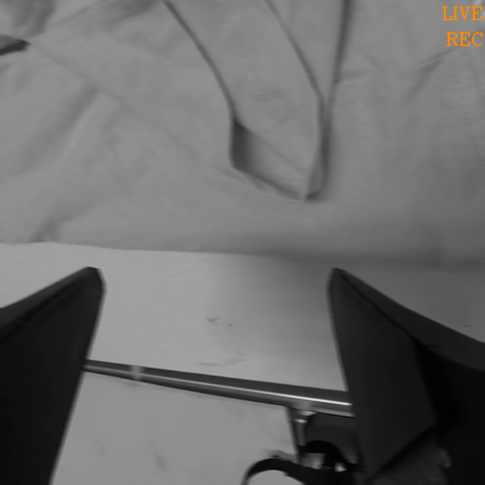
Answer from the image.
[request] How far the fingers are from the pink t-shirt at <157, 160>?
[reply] ~117 mm.
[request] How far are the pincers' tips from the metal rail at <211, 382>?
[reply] ~164 mm.
